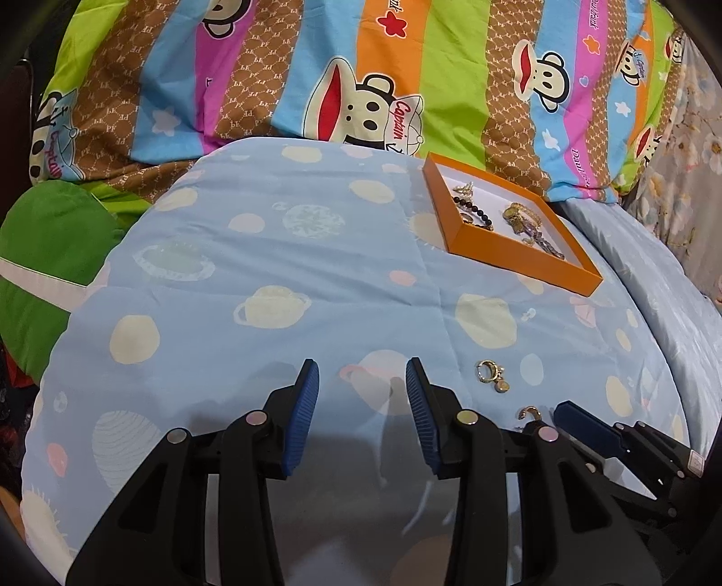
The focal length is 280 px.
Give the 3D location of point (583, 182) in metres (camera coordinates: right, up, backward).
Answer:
(0.555, 0.274, -0.485)

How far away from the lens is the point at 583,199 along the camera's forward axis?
1.578 ft

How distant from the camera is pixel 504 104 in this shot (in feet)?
1.434

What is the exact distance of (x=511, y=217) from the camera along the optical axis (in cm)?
32.1

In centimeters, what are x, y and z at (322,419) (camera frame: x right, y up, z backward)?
(-1.8, -6.0, -12.2)

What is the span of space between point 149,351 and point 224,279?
6.7 centimetres

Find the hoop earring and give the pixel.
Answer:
(529, 410)

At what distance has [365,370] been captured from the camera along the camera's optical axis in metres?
0.145

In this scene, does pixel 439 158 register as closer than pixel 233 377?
No

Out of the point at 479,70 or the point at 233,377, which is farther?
the point at 479,70

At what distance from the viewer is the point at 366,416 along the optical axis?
0.127m

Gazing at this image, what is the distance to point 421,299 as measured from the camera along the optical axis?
0.190 meters

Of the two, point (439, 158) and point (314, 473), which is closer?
point (314, 473)

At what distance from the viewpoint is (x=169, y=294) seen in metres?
0.146

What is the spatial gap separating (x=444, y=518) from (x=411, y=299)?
0.454 feet

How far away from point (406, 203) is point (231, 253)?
0.186 metres

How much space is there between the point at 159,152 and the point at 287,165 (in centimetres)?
28.5

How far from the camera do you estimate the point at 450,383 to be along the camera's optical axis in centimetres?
14.9
